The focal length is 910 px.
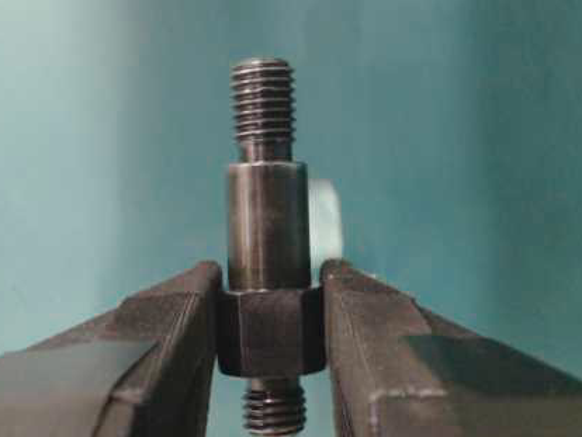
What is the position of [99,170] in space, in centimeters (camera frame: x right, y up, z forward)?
(-4.2, 1.0, 19.9)

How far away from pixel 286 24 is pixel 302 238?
5.9 cm

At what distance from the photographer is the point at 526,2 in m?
0.20

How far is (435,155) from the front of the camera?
0.642 feet

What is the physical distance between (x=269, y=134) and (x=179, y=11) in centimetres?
5.3

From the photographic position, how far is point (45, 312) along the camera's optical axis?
199mm

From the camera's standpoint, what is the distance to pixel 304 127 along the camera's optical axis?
0.647 feet

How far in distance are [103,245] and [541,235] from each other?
0.09 m

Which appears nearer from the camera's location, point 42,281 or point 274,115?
point 274,115

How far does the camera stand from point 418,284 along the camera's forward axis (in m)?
0.20

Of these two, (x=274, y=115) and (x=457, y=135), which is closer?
(x=274, y=115)

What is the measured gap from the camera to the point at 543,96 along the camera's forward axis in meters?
0.20

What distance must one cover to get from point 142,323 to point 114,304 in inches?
3.51

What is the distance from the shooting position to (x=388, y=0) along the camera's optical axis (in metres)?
0.20

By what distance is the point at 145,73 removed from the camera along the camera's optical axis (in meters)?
0.20

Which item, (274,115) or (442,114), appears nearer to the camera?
(274,115)

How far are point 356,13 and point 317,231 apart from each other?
0.05m

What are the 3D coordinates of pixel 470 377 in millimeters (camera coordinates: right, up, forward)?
(17, -15, 88)

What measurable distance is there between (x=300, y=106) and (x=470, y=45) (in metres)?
0.04

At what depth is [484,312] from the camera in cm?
19.4

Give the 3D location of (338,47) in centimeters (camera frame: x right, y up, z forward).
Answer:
(1.0, 3.7, 19.7)
